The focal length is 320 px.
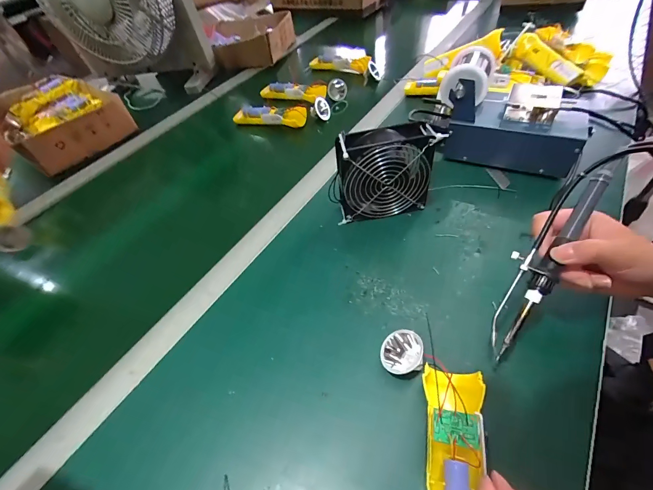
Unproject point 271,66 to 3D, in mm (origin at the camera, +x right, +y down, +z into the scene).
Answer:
(-150, -489, 876)

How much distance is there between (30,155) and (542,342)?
2.838 feet

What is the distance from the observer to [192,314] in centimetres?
39.8

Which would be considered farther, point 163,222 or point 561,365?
point 163,222

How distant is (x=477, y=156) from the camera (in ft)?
1.66

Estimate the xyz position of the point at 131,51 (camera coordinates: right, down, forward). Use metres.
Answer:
(-0.488, -0.485, 0.800)

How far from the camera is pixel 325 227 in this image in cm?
46.8

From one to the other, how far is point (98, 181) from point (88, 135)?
11.5 cm

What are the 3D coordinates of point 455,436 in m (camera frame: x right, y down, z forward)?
(0.106, 0.158, 0.264)

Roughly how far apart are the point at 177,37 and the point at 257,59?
0.20 metres

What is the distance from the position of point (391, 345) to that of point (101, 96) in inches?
34.25

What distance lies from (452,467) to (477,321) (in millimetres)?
152

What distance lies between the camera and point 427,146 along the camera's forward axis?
39.0cm

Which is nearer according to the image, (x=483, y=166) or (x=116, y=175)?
(x=483, y=166)

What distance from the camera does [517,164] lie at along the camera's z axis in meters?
0.49

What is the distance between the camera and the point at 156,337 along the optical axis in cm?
38.3

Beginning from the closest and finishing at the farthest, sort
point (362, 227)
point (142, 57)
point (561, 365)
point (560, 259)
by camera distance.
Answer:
point (560, 259) < point (561, 365) < point (362, 227) < point (142, 57)

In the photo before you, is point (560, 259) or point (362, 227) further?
point (362, 227)

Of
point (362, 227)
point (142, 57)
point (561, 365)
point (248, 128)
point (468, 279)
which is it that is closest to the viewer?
point (561, 365)

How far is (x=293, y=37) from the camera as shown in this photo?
954mm

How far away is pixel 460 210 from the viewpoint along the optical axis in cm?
45.7

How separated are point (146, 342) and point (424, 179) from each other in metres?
0.41

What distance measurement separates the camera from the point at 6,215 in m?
0.54
